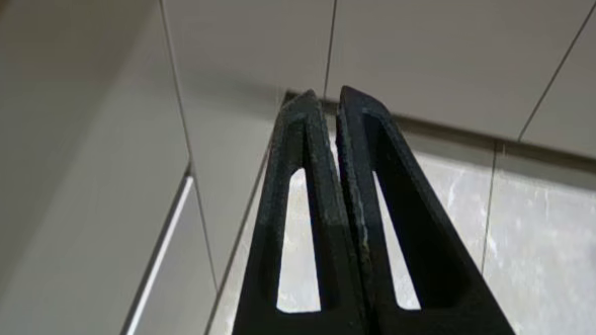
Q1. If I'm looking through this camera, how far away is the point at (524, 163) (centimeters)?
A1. 110.8 cm

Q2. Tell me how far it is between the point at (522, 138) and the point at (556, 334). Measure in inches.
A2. 11.6 in

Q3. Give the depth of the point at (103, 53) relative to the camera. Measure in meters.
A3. 0.346 m

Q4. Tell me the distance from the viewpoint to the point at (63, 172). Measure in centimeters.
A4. 33.5 cm

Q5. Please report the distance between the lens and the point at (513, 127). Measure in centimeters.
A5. 101.7 cm

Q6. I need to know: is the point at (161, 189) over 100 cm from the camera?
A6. No

